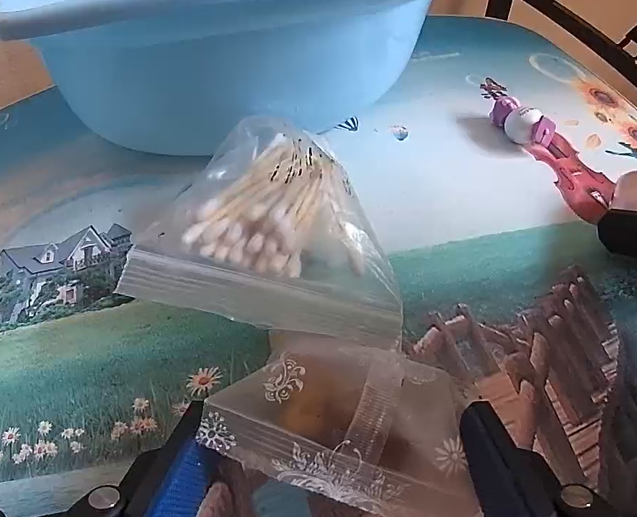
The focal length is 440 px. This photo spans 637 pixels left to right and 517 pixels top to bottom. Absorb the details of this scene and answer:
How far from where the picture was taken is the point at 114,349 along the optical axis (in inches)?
5.47

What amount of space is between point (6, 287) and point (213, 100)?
0.389 feet

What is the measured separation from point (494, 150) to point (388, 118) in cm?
5.7

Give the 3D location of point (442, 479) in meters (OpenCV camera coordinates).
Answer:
(0.034, 0.061, 0.109)

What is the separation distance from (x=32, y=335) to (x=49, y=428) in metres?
0.04

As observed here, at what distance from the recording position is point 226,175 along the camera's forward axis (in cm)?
13.9

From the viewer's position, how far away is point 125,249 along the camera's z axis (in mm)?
167

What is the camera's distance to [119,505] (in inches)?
2.65

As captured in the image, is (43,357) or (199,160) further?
(199,160)

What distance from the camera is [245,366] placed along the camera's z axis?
5.30 inches

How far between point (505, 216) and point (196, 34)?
139 millimetres

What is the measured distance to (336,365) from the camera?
0.12 meters

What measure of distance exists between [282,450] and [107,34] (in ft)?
0.45

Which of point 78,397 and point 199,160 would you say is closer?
point 78,397

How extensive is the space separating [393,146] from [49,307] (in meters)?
0.17

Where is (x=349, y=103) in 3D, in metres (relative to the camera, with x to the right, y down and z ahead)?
(0.014, -0.070, 0.192)

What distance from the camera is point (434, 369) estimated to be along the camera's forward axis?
0.432 feet

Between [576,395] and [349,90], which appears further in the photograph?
[349,90]

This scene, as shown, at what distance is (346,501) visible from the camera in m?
0.11

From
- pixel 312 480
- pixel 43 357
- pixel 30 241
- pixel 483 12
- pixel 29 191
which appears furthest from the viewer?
pixel 483 12

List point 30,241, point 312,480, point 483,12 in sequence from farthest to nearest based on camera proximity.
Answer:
point 483,12
point 30,241
point 312,480

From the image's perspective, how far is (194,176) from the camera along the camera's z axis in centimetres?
19.3

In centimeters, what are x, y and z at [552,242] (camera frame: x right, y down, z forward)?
(9.7, -0.8, 16.7)
